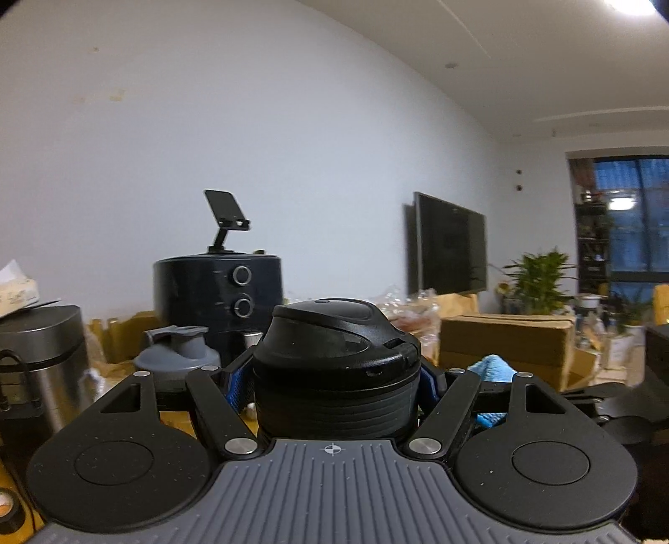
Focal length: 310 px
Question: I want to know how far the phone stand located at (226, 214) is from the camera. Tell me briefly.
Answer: I'd say 54 cm.

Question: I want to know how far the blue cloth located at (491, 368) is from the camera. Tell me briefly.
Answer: I'd say 24 cm.

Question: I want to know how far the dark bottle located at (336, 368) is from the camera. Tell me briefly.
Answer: I'd say 9 cm.

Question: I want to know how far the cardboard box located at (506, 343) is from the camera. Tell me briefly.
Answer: I'd say 43 cm.

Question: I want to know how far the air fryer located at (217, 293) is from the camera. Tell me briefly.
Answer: I'd say 50 cm.

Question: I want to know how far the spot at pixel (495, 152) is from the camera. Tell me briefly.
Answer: I'd say 255 cm.

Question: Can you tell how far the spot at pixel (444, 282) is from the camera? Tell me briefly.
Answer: 168 cm from the camera.

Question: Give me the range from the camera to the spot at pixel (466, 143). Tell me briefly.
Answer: Close to 209 cm.

